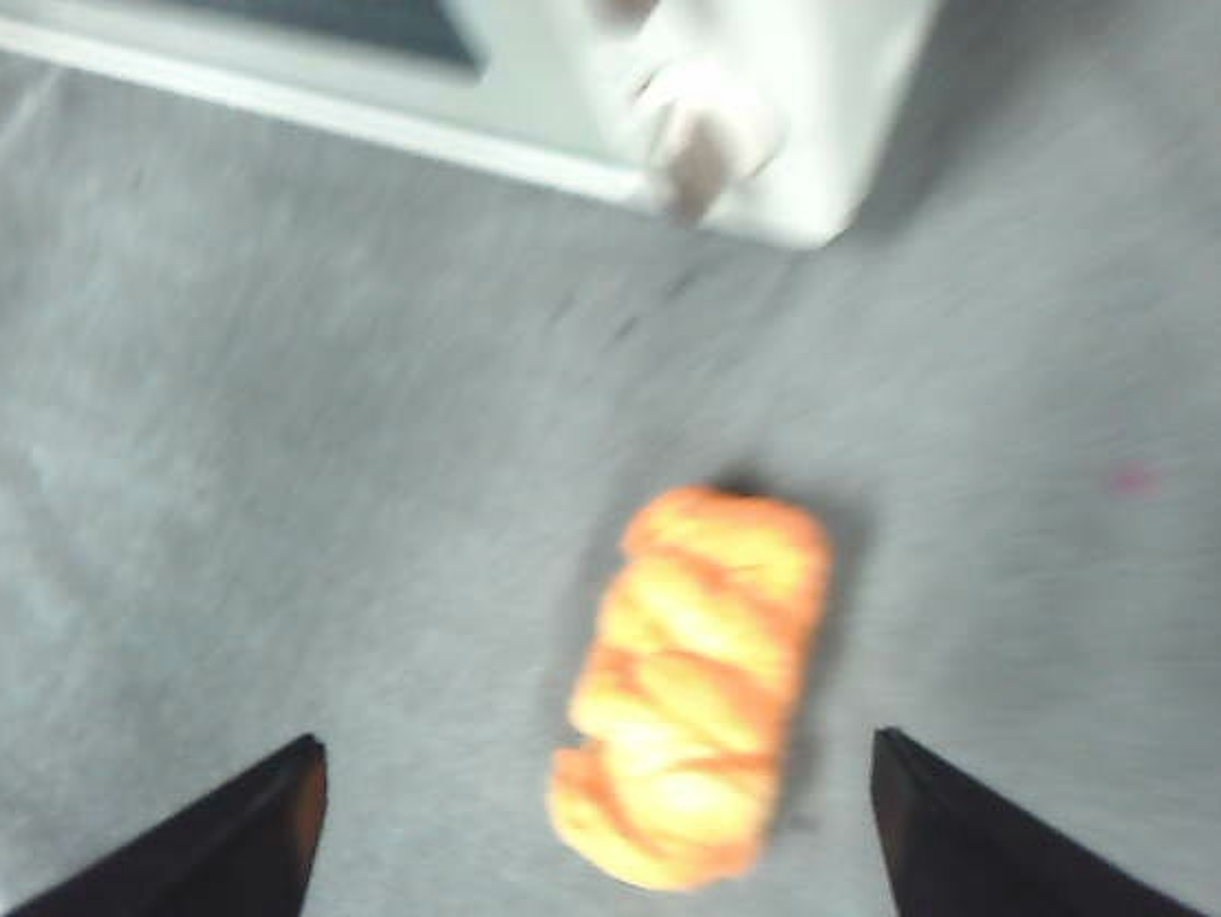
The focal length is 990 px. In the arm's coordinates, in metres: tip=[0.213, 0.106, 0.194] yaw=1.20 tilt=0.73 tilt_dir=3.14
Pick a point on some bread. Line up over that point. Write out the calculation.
Bread: at (695, 684)
Going straight down, the gripper lands at: (774, 804)
Offset right in the picture ≈ -0.017 m
Offset up in the picture ≈ 0.030 m
Picture right, in the arm's axes = (cos(yaw), sin(yaw)) = (cos(1.20), sin(1.20)) = (0.362, 0.932)
Picture up, in the arm's axes = (-sin(yaw), cos(yaw)) = (-0.932, 0.362)
Move = offset right × picture right + offset up × picture up = -0.017 × (0.362, 0.932) + 0.030 × (-0.932, 0.362) = (-0.034, -0.005) m
Goal = tip + move = (0.213, 0.106) + (-0.034, -0.005) = (0.179, 0.101) m
Length of the move = √((-0.034)² + (-0.005)²) = 0.034 m
Lined up to begin with (within 0.02 m)? 0.034 ≥ 0.02, so no
